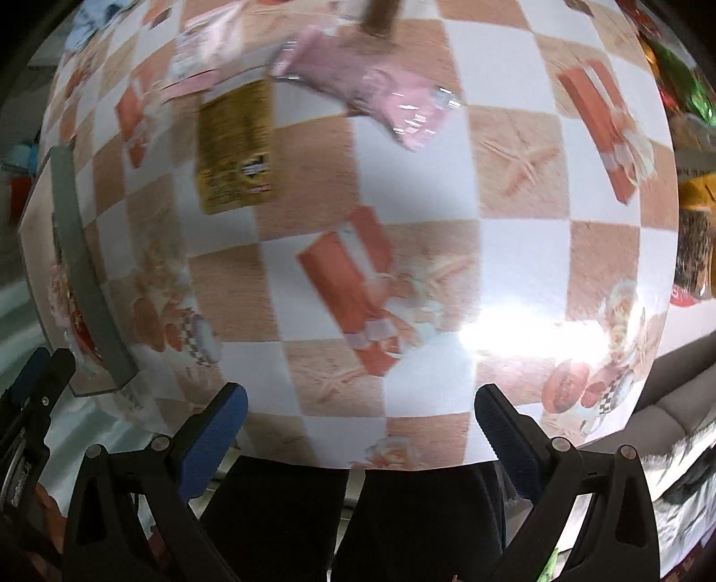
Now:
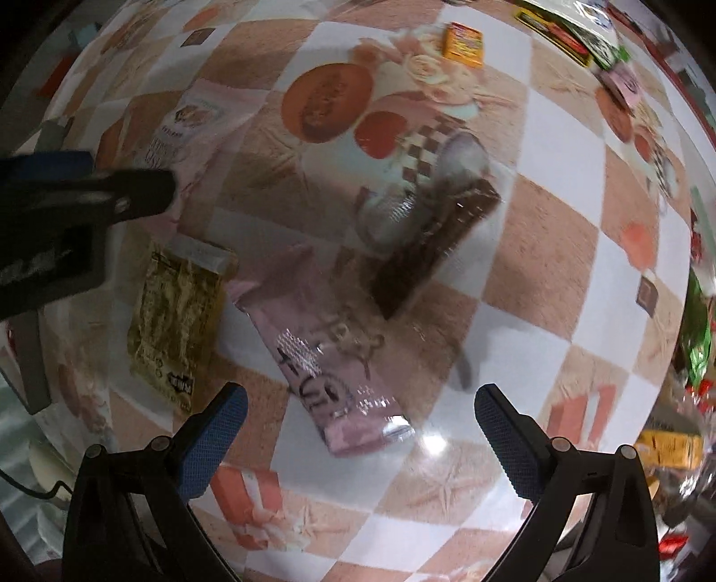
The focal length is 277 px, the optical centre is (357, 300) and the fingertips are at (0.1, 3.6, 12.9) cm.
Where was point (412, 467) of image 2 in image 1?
[480, 141]
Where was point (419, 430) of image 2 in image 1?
[461, 95]
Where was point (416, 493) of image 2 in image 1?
[503, 174]
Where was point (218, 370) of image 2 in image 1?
[282, 139]
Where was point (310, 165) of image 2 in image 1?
[294, 8]
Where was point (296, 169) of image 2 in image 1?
[285, 14]
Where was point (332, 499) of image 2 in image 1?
[434, 211]
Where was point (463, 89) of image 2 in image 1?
out of view
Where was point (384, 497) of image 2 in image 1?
[479, 189]
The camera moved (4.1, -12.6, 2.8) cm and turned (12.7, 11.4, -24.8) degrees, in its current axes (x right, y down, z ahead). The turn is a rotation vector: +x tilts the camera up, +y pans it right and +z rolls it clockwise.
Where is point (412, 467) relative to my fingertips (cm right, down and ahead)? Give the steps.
Match in image 1: (480, 141)
Lens distortion: too large to triangulate
Depth ≈ 13.7 cm
Right of the camera ≈ 3.2 cm
Down from the camera ≈ 9.7 cm
Offset = (right, down, depth) − fingertips = (3.2, 9.7, 13.7) − (0.1, 3.6, 12.9) = (3.1, 6.1, 0.8) cm
Would closing now pinch that exact spot? no
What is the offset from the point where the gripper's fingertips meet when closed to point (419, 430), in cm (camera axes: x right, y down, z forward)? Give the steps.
Match in image 1: (461, 95)
Lens distortion: too large to triangulate
Depth ≈ 13.5 cm
Right of the camera ≈ 3.4 cm
Down from the camera ≈ 7.0 cm
Offset = (right, down, depth) − fingertips = (3.4, 7.0, 13.5) − (0.1, 3.6, 12.9) = (3.3, 3.4, 0.6) cm
Would closing now pinch that exact spot? no
